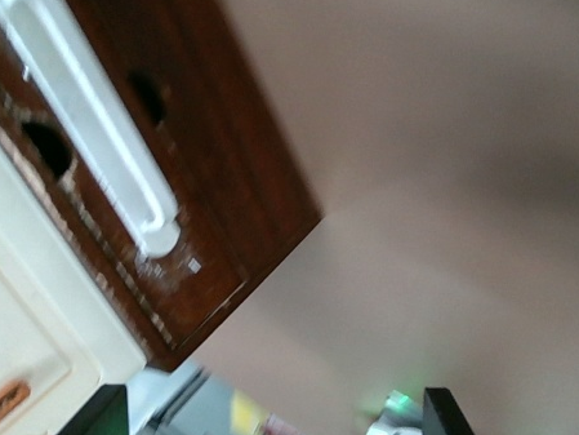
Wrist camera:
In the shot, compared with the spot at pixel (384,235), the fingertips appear lower.
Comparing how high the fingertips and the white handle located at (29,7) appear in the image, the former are lower.
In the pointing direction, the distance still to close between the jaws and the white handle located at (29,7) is 152 millimeters.
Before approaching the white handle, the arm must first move 150 millimeters left and 146 millimeters up.
